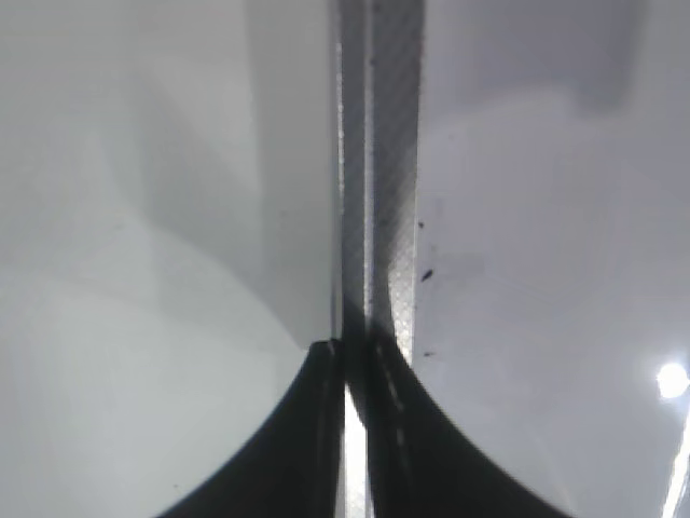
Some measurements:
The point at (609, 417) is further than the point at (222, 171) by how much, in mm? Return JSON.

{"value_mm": 28}

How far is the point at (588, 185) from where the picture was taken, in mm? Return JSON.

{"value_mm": 114}

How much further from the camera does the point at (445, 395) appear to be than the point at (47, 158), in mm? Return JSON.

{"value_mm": 24}

